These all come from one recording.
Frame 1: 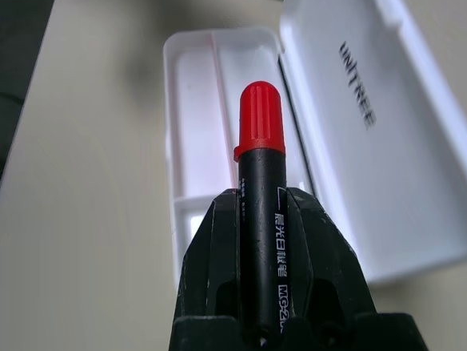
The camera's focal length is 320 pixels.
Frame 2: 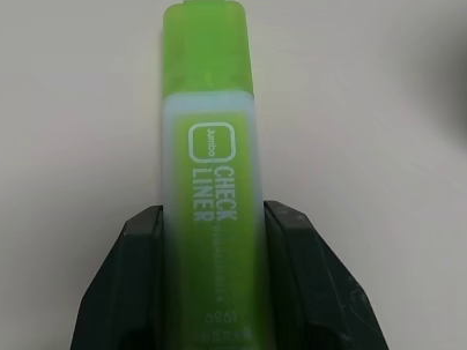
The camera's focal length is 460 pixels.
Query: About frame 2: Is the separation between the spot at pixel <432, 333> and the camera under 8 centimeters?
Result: No.
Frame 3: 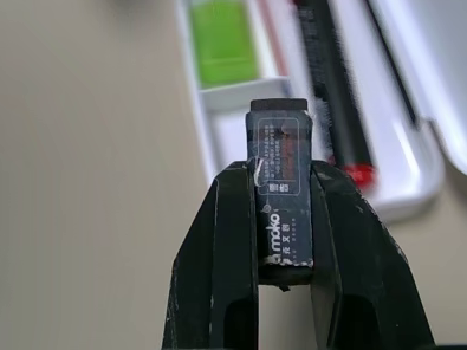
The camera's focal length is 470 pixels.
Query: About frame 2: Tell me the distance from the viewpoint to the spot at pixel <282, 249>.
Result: Roughly 9.8 centimeters.
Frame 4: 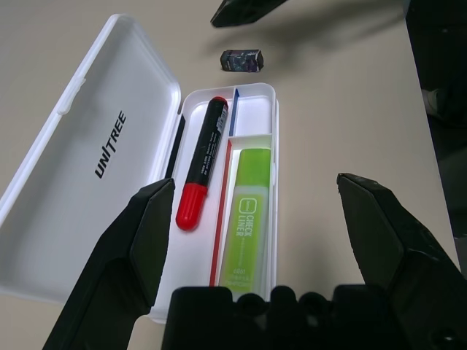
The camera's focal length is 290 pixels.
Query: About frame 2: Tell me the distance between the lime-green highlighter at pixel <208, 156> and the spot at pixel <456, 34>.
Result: Roughly 9.6 centimeters.
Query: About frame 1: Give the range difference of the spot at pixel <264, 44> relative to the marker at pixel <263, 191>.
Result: Roughly 13.5 centimeters.
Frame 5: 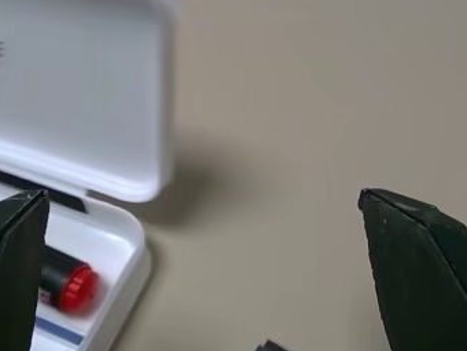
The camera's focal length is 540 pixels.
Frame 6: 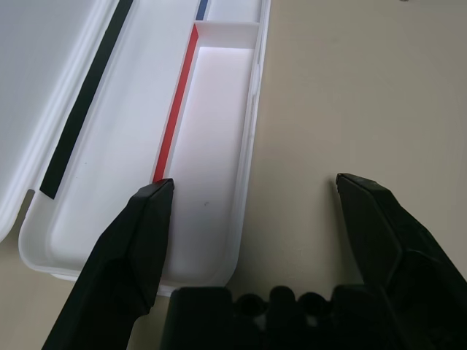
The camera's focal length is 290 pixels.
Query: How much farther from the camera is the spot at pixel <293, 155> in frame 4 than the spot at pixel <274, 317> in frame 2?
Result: 12.5 centimeters.
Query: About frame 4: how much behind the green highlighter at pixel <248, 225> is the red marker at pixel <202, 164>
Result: Roughly 3.3 centimeters.
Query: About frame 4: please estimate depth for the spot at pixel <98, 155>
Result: Roughly 17.6 centimeters.
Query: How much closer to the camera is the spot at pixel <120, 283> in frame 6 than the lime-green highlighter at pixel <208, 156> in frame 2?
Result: 3.8 centimeters.
